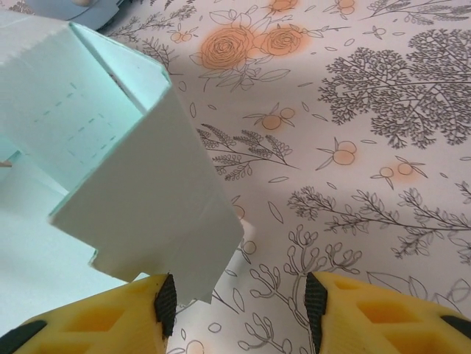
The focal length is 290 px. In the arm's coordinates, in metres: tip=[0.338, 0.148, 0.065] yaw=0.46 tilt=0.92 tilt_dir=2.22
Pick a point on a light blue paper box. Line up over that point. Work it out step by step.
Light blue paper box: at (156, 188)
Where the gripper would land: (266, 296)
Error right in the picture: about -0.015 m
Error up in the picture: about 0.022 m
Picture right, in the arm's axes = (cos(yaw), sin(yaw)) = (cos(0.46), sin(0.46)) = (0.896, 0.444)
Picture up, in the arm's axes = (-sin(yaw), cos(yaw)) = (-0.444, 0.896)
Move = error right * picture right + error up * picture up = -0.015 * (0.896, 0.444) + 0.022 * (-0.444, 0.896) = (-0.023, 0.013) m
Goal = tip + move = (0.338, 0.148) + (-0.023, 0.013) = (0.315, 0.161) m
Length of the move = sqrt((-0.023)^2 + 0.013^2) = 0.026 m
Lined up before moving (within 0.02 m)? 0.026 >= 0.02, so no
